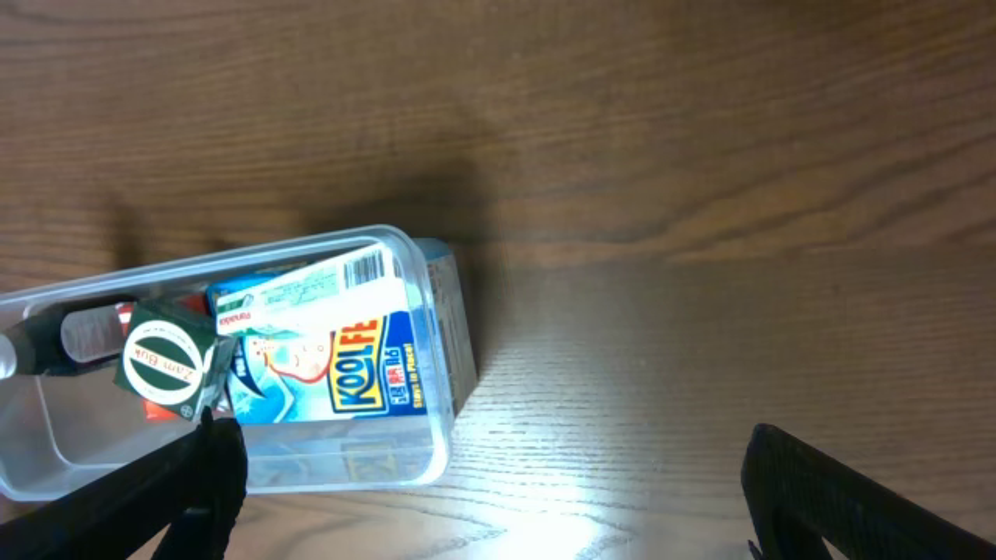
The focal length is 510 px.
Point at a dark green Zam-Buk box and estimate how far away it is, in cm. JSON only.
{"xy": [175, 364], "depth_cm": 32.2}
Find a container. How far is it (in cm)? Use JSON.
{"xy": [78, 430], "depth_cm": 36.3}
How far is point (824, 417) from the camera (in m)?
0.29
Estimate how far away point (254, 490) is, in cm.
32.3
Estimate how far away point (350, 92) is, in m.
0.34
